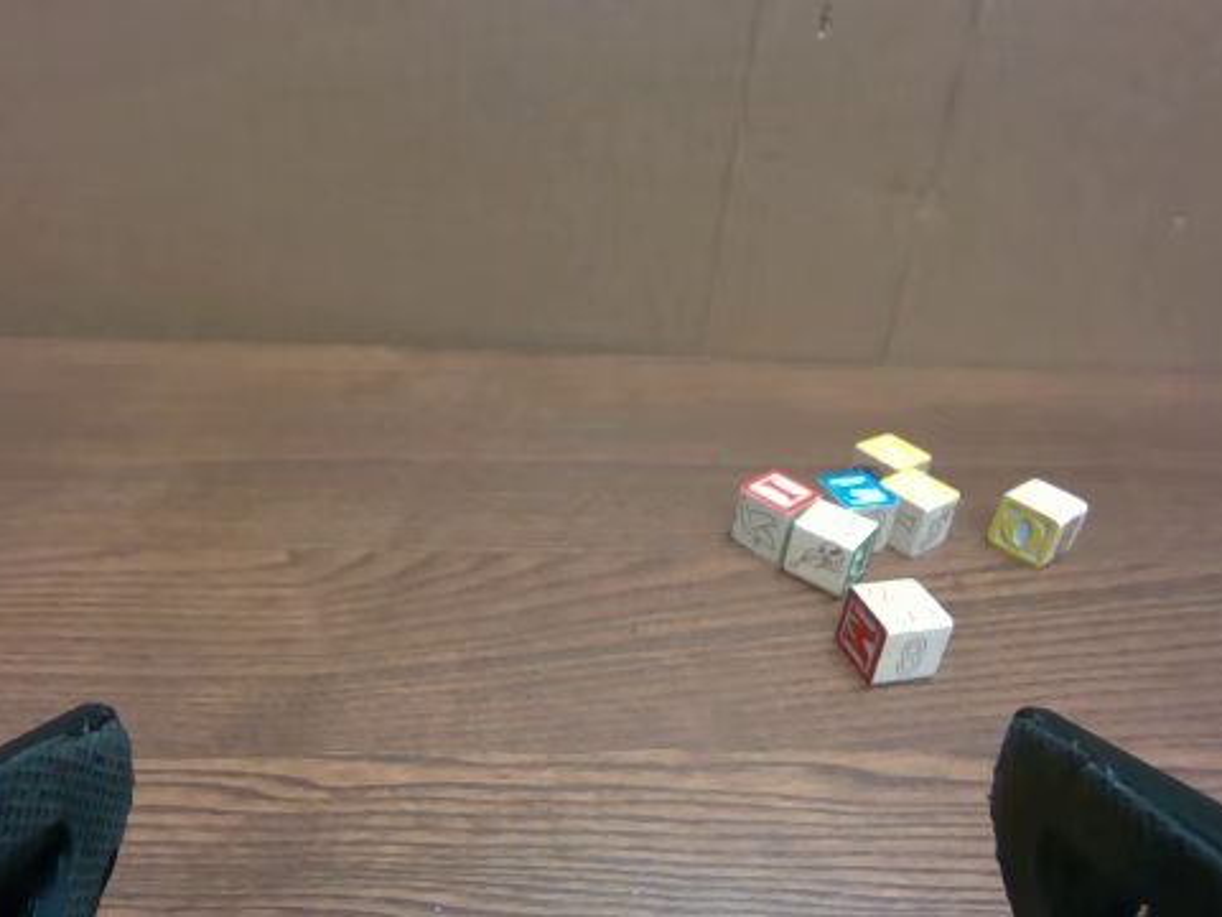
How wide must the gripper open to fit around the block at [894, 627]? Answer: 4.6 cm.
What distance is the block at [894, 627] from the camera at? Answer: 32.5 cm.
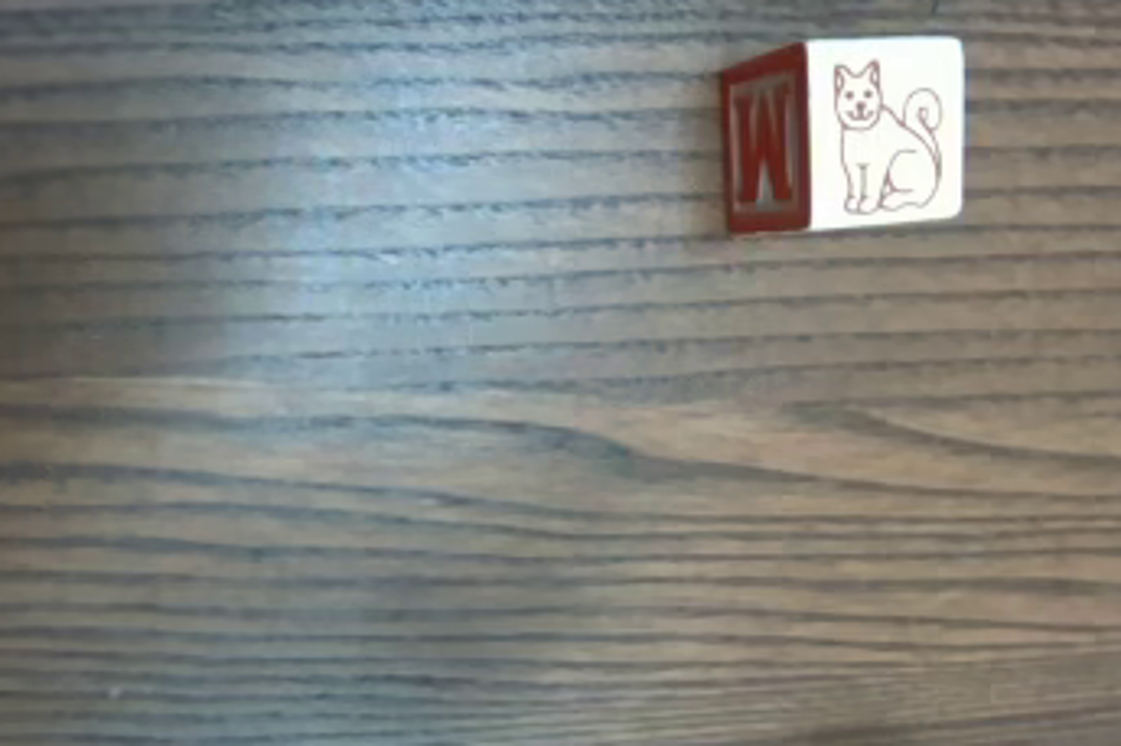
What distance is the block at [839, 105] from the camera at? Answer: 17.0 cm.
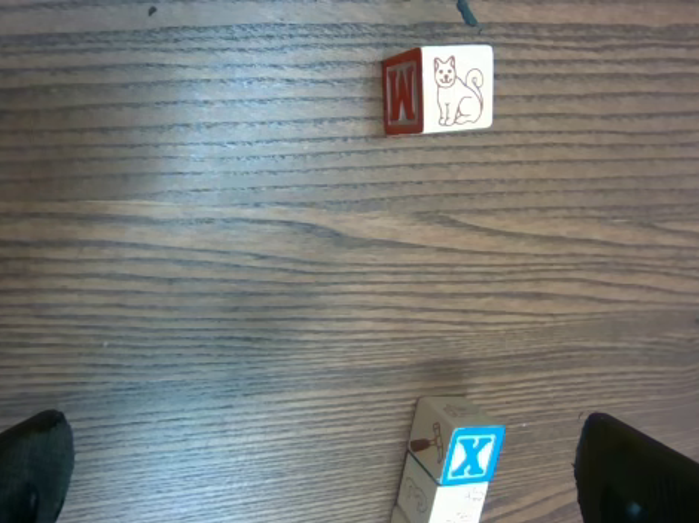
What distance is the block at [436, 76] from the camera at? Answer: 17.0 cm.
